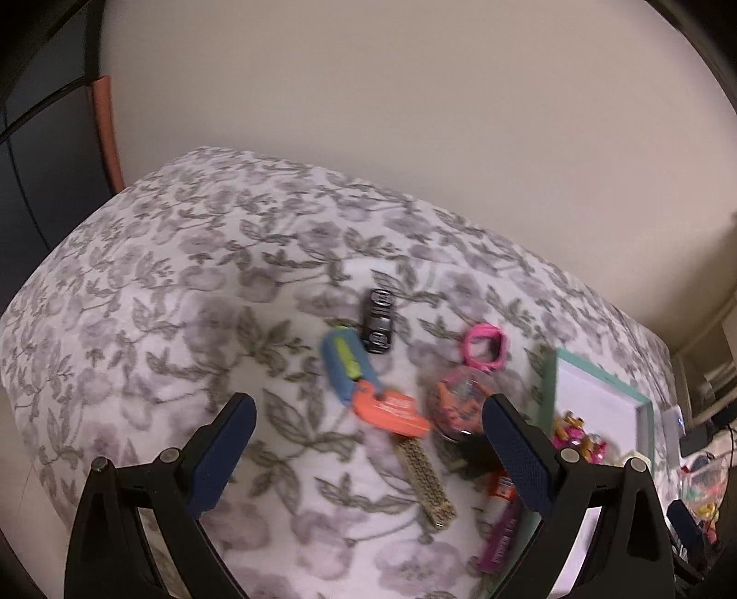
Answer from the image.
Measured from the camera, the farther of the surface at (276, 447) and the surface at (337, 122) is the surface at (337, 122).
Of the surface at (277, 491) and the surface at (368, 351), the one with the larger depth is the surface at (368, 351).
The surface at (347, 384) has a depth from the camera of 23.9 centimeters.
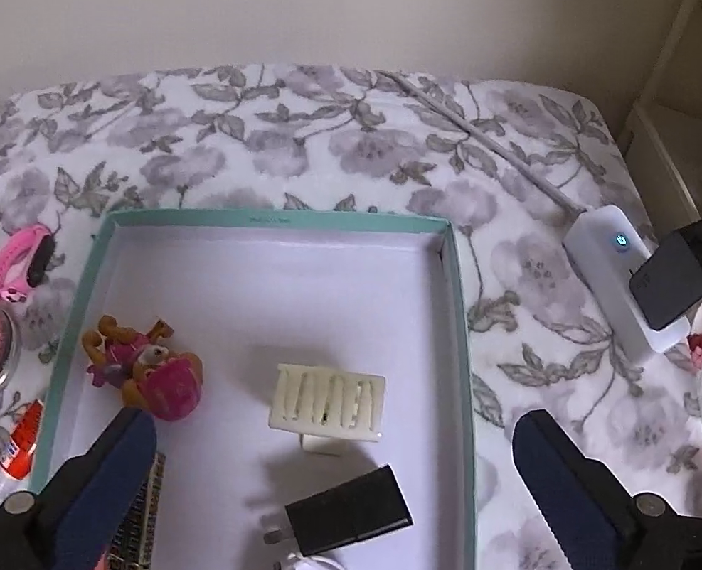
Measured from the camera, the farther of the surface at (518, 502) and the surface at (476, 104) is the surface at (476, 104).
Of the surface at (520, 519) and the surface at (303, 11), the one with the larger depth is the surface at (303, 11).
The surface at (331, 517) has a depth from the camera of 17.2 centimeters.
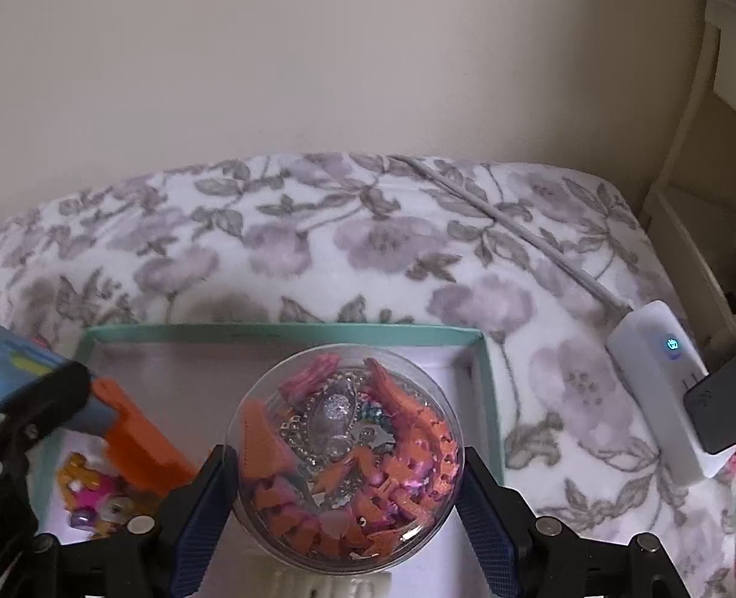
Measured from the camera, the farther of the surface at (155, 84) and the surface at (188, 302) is the surface at (155, 84).
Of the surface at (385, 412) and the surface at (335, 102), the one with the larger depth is the surface at (335, 102).
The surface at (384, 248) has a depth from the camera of 25.6 centimeters.
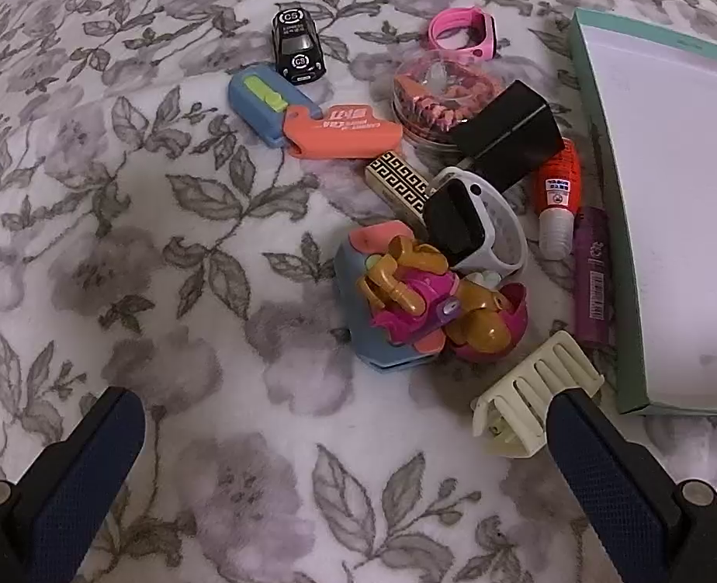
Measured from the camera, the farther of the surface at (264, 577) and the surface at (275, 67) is the surface at (275, 67).
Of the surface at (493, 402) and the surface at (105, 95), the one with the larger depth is the surface at (105, 95).
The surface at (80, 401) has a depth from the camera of 22.6 centimeters.
